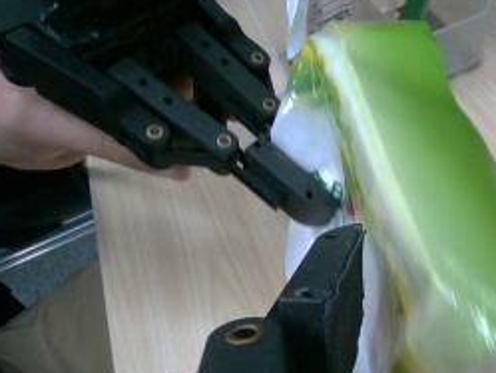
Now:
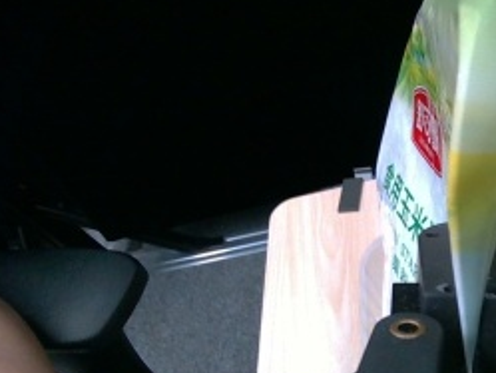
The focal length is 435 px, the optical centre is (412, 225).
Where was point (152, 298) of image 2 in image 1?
out of view
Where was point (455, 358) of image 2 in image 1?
on the gripper
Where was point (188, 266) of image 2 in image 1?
[26, 260]
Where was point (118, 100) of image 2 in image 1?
out of view
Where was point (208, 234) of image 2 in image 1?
[38, 222]
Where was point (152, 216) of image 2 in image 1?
out of view
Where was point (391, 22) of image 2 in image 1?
out of view
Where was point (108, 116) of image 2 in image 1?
out of view
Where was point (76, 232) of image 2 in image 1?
out of view
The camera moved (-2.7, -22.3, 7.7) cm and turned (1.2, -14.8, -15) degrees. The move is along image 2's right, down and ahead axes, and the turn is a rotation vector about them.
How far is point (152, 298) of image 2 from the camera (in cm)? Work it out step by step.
In image 1: out of view, so can't triangulate
Estimated depth ~ 120.0 cm
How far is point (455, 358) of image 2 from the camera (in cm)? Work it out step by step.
In image 1: it moves with the camera, so can't triangulate
Estimated depth ~ 8.0 cm
